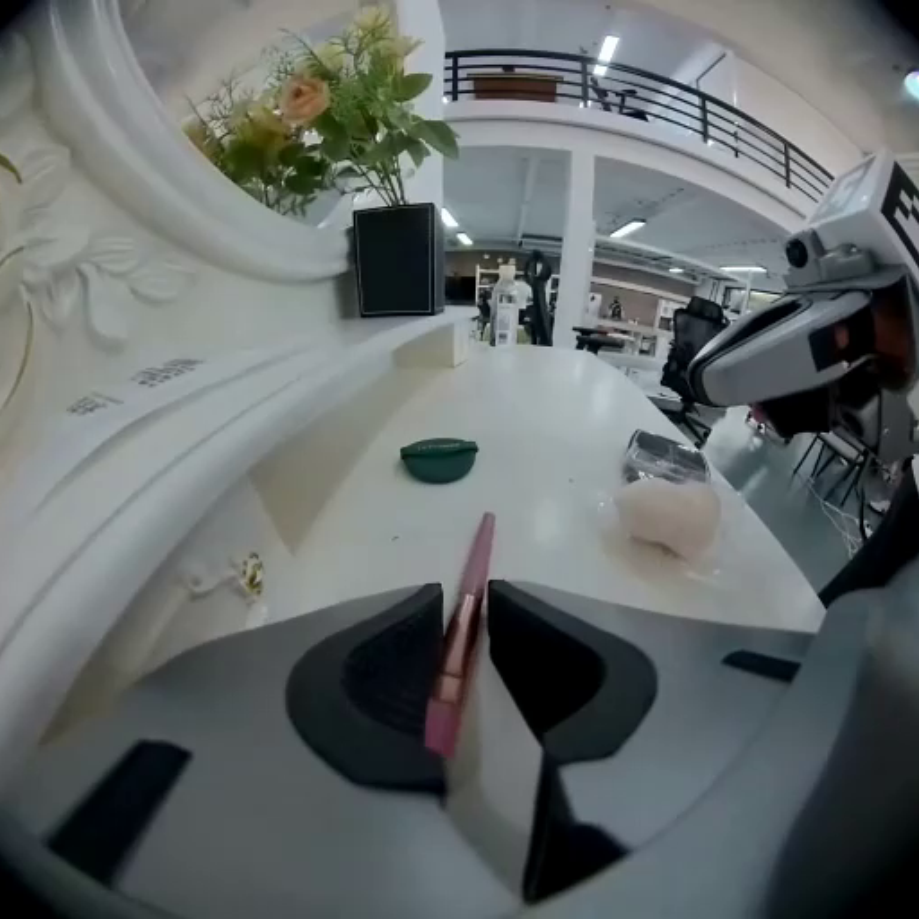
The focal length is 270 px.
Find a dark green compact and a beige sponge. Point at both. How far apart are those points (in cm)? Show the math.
Dark green compact: pixel (442, 456), depth ≈ 19.0 cm
Beige sponge: pixel (670, 516), depth ≈ 12.0 cm
Difference in the image plane ≈ 12.7 cm
Depth difference = 19.0 - 12.0 = 7.0 cm
Distance = √(difference in the image plane² + depth difference²) = √(12.7² + 7.0²) = 14.5 cm
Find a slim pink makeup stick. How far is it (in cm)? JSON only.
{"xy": [465, 611], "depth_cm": 10.6}
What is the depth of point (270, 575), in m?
0.08
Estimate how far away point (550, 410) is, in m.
0.29
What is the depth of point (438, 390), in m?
0.34
